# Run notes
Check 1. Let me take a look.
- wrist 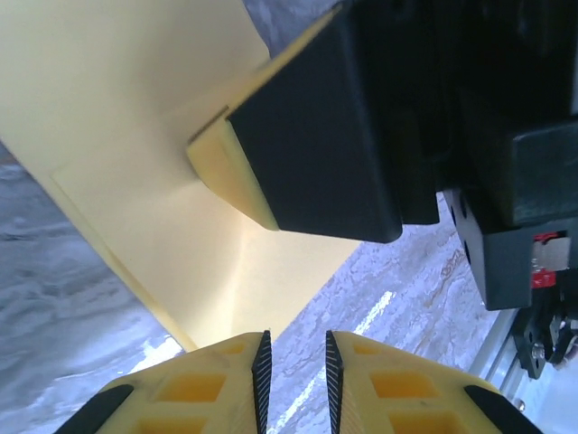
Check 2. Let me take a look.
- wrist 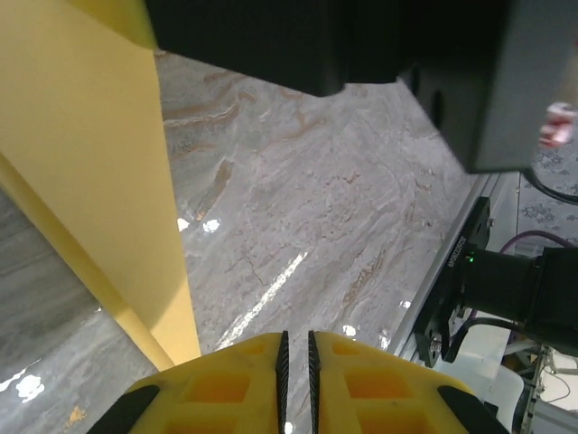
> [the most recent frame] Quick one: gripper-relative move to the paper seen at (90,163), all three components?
Travel 2.1 in to the left, 1.8 in up and 0.8 in forward.
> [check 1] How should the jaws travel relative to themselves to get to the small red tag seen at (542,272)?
The fingertips need to go 2.0 in to the right, 1.1 in up and 0.2 in back.
